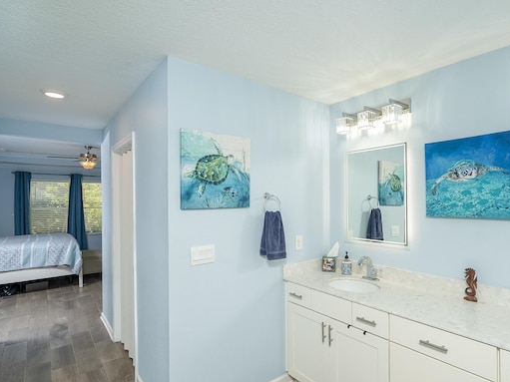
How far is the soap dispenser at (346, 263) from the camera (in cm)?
246.9
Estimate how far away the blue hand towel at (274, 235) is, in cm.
219.9
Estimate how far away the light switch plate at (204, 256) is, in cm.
195.9
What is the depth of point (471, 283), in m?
1.83
